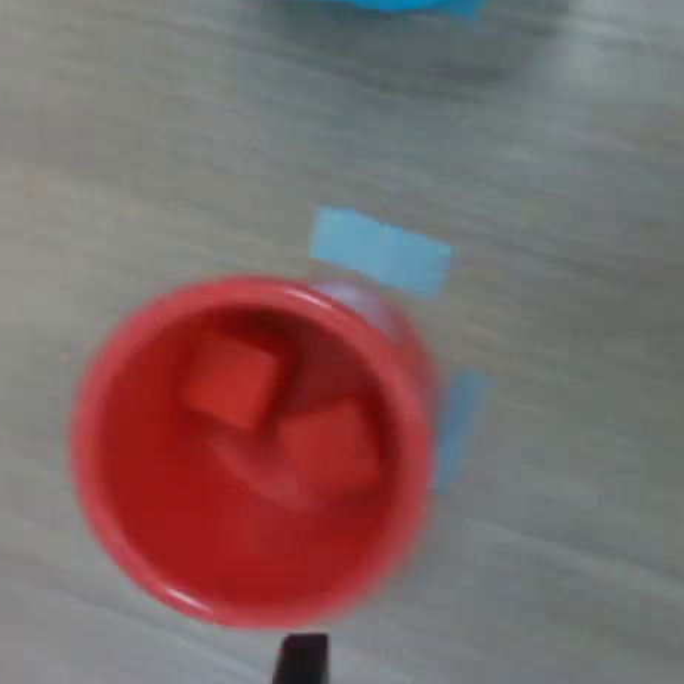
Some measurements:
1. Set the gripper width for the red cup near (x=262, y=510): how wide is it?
9.4 centimetres
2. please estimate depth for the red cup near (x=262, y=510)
29.8 centimetres
